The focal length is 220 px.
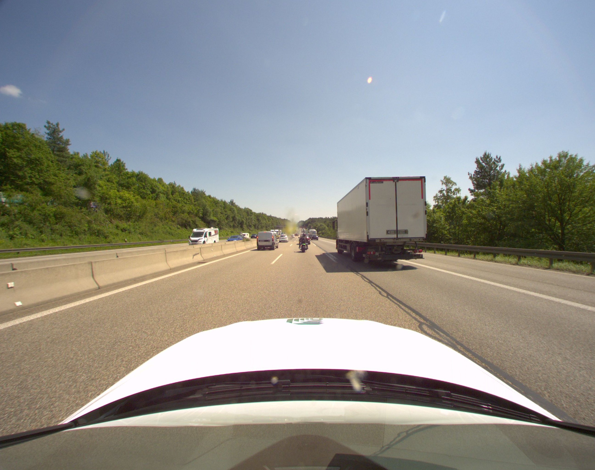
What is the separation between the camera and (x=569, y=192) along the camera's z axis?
13831 millimetres

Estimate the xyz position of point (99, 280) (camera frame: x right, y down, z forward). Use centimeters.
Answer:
(-603, 137, 663)

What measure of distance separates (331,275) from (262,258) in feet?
24.4

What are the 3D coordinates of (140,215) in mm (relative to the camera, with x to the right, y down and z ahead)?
(-34610, -3890, 47689)

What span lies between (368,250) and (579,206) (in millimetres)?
14569

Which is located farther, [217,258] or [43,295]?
[217,258]

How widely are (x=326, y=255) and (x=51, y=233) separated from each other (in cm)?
3675

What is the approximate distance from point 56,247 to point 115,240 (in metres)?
8.17

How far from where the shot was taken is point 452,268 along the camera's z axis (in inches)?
365

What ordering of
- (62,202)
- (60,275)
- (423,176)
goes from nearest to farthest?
(60,275) → (423,176) → (62,202)

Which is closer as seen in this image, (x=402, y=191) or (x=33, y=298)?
(x=33, y=298)

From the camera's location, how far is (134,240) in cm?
3982

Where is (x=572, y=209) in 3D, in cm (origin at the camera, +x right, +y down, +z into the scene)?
(1694, -149, 1392)

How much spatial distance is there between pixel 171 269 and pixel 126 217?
45.9m

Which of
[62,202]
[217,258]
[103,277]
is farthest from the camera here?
[62,202]

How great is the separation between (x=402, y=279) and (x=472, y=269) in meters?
3.98

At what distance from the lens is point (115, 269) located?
7297 mm

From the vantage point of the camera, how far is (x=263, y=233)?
21707 millimetres

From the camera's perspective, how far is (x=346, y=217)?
44.7 ft

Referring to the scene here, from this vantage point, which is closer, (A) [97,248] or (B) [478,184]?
(B) [478,184]

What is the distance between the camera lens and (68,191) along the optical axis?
107 ft

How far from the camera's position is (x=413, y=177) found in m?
9.10

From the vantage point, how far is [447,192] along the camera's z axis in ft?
115
